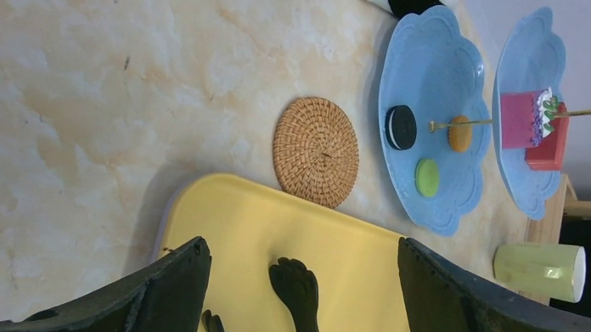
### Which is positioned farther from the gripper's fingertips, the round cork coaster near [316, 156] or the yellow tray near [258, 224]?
round cork coaster

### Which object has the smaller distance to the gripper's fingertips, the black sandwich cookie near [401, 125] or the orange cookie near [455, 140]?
black sandwich cookie

